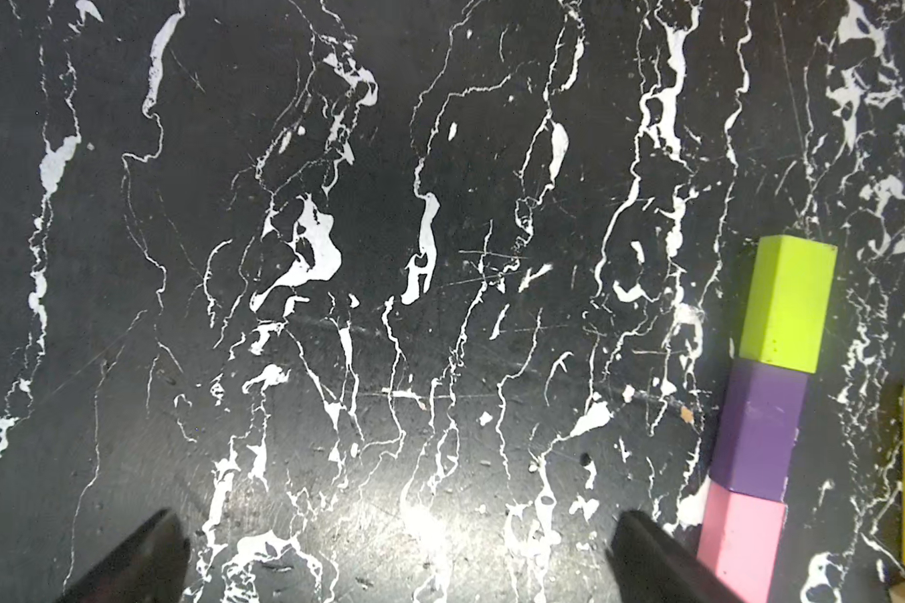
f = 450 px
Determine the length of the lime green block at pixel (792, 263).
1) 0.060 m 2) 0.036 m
1
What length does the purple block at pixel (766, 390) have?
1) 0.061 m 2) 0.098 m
1
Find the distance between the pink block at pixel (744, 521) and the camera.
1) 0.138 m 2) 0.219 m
2
